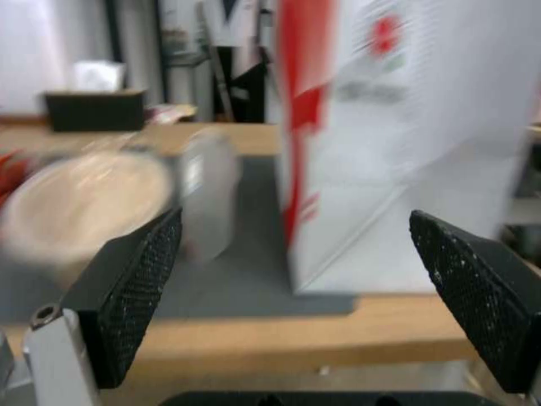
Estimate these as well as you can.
Prompt: Compute the depth of the translucent cup near (205, 192) in camera coordinates. A rough figure will do. Tell me briefly.
Response: Seen from the camera, the translucent cup near (205, 192) lies at a depth of 325 millimeters.

Prompt: please estimate depth for the takeout bag near (395, 140)
A rough figure will do. Tell me briefly.
Response: Relative to the camera, the takeout bag near (395, 140) sits at a depth of 230 millimeters.

Prompt: Check: the surface at (250, 109) nearer than 1300 millimeters to camera? Yes or no?
Response: no

Prompt: Is the surface at (395, 343) further back in the scene than the surface at (80, 371)? Yes or no?
Response: yes

Prompt: Does the surface at (35, 357) fall at a range of less than 50 millimeters from the camera? Yes or no?
Response: no

Prompt: How far is the surface at (327, 231) from where the picture was taken? A rough figure will do. Tell me briefly.
Response: Measured from the camera, the surface at (327, 231) is 253 millimeters away.

Prompt: What's the distance to the surface at (451, 36) from the camera position? A rough figure will do. Tell me briefly.
Response: The distance between the lens and the surface at (451, 36) is 206 millimeters.

